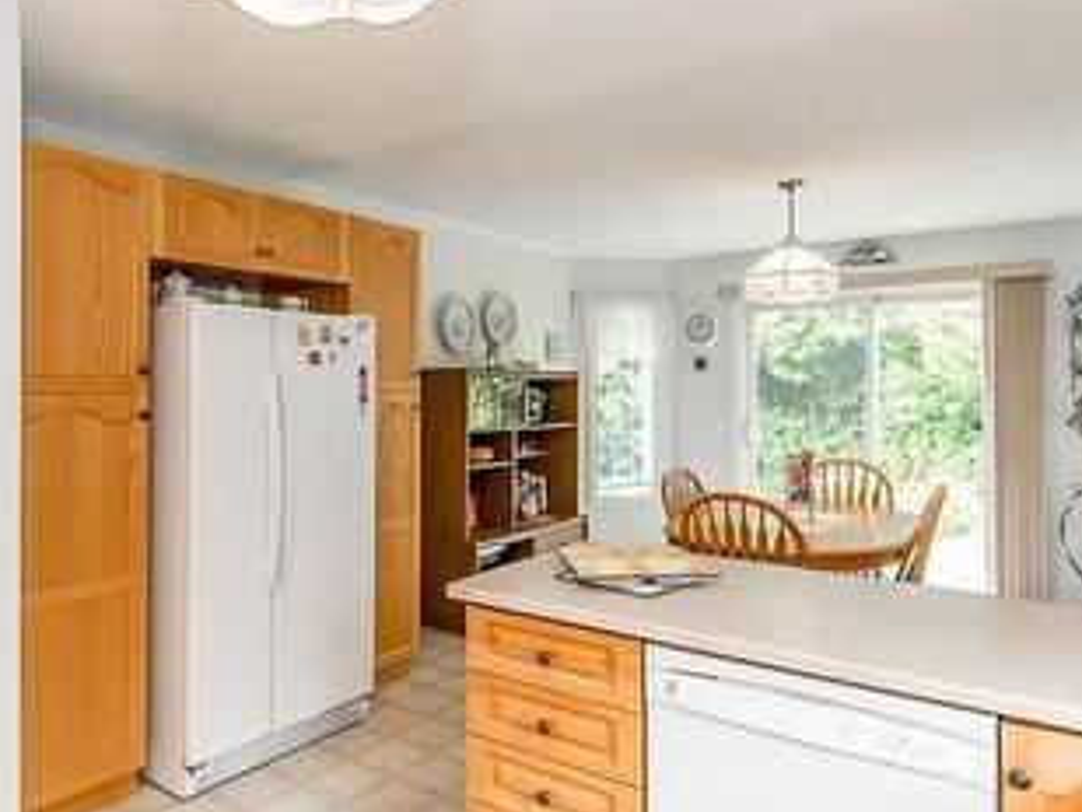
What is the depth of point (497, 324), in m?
5.131
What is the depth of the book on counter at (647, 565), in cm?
187.5
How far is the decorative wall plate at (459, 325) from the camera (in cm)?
484.0
